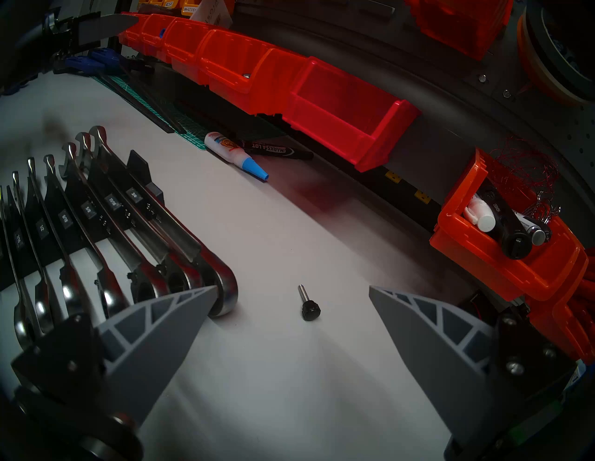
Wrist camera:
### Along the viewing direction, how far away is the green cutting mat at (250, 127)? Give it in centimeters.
Somewhere near 44.4 cm.

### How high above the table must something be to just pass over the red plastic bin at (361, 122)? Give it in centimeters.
It reaches 15.2 cm.

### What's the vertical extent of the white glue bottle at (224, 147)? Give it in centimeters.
It stands 2.3 cm high.

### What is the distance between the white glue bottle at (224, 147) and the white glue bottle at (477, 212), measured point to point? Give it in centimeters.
About 29.1 cm, straight-line.

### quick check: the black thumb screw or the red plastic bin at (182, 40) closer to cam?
That's the black thumb screw.

